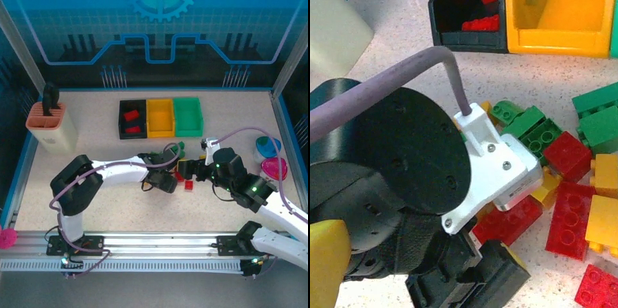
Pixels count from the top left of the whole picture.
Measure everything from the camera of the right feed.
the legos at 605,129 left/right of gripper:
right
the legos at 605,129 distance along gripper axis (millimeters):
187
